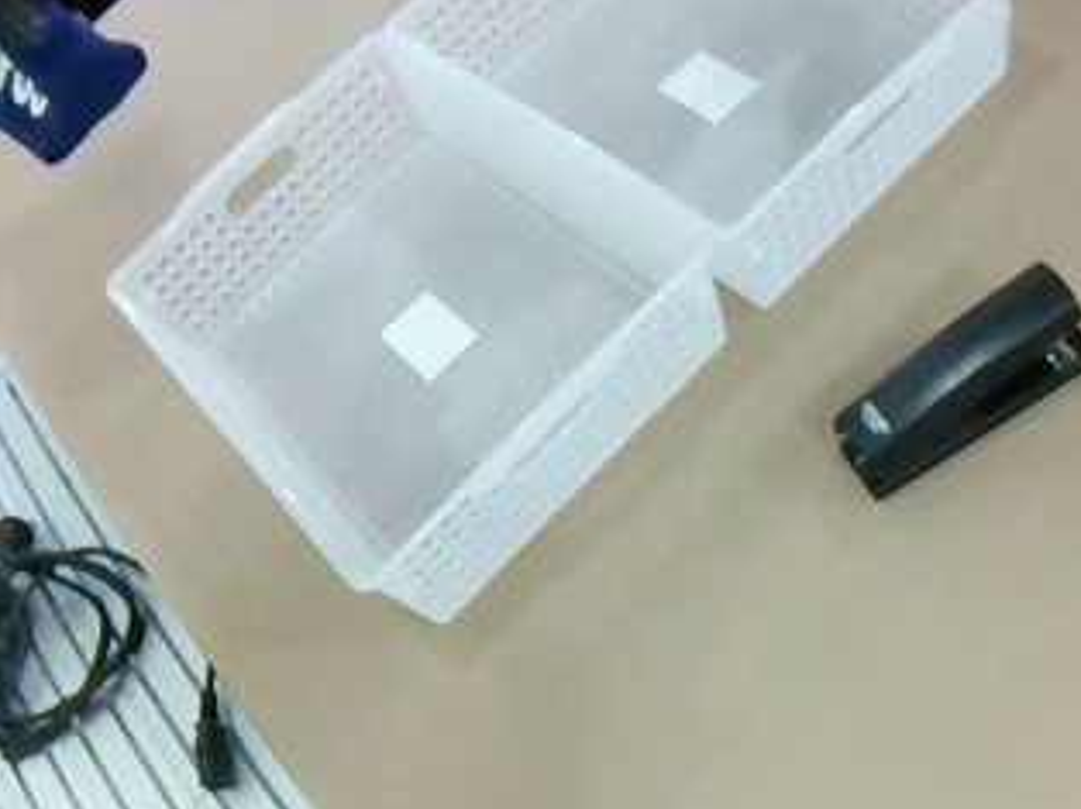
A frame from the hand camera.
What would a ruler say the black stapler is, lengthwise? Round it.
Estimated 5 inches.
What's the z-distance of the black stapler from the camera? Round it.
Depth: 19 inches.
